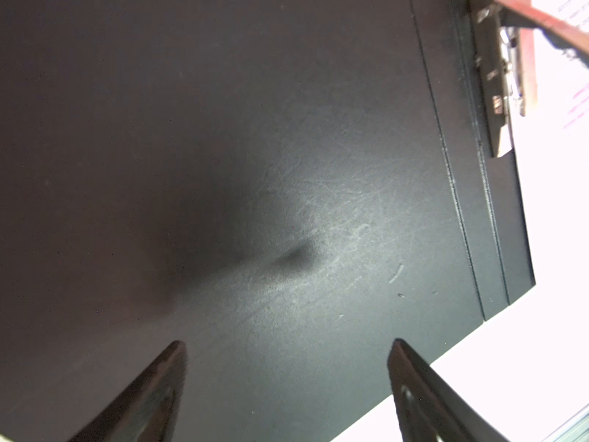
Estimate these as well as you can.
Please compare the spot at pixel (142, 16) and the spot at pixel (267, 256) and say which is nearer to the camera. spot at pixel (142, 16)
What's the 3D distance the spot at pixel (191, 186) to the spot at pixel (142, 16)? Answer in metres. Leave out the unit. 0.055
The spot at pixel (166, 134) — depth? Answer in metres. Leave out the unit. 0.090
